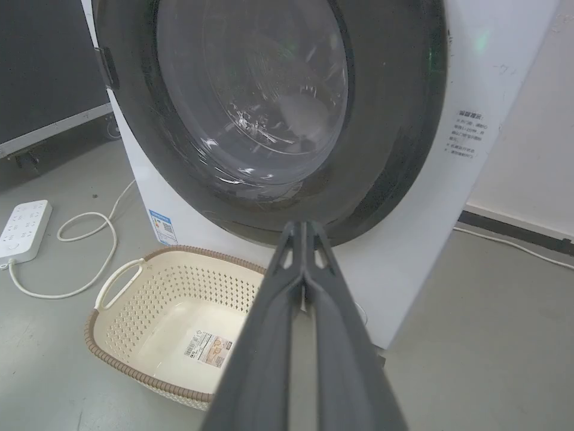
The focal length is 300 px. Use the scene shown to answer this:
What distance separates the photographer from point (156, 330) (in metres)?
0.61

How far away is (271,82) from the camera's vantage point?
410 mm

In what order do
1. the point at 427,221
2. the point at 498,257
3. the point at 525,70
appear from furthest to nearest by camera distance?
the point at 498,257, the point at 427,221, the point at 525,70

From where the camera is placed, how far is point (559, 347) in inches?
23.42

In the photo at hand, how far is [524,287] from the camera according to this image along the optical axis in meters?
0.72

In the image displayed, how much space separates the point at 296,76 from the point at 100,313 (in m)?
0.48

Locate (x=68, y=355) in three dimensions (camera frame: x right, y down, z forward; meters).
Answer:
(-0.434, 0.277, 0.577)

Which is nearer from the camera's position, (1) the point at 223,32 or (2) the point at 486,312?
(1) the point at 223,32

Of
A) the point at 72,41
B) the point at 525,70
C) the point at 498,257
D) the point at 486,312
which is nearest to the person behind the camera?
the point at 525,70

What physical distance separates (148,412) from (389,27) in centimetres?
65.7

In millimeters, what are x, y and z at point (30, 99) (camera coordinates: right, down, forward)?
(-816, -370, 914)

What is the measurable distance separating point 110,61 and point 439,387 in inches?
31.39

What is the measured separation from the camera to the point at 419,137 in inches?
10.57

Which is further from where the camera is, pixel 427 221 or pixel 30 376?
pixel 30 376

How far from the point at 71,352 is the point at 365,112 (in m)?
0.70

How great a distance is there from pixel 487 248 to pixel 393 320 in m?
0.51

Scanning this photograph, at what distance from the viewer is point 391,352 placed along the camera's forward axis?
596 mm

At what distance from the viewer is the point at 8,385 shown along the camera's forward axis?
53.0cm

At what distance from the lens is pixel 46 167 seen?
111.8 centimetres

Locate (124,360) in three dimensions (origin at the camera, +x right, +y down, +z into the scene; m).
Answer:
(-0.294, 0.262, 0.530)

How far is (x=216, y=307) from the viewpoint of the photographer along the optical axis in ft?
2.14

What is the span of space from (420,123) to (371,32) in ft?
0.31
